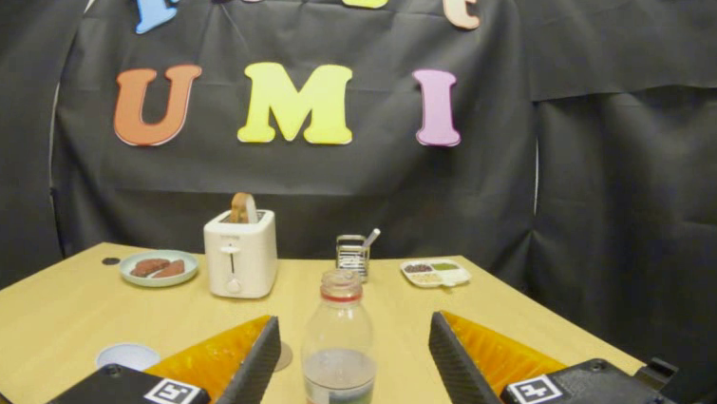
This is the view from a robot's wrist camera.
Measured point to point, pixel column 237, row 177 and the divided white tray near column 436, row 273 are sixty-one centimetres apart.
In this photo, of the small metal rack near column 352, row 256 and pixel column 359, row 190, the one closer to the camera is the small metal rack near column 352, row 256.
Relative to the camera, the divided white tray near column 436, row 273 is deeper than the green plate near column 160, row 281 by fifteen centimetres.
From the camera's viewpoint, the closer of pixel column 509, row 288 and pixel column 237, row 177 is pixel column 509, row 288.
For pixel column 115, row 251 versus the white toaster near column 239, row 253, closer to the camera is the white toaster near column 239, row 253.
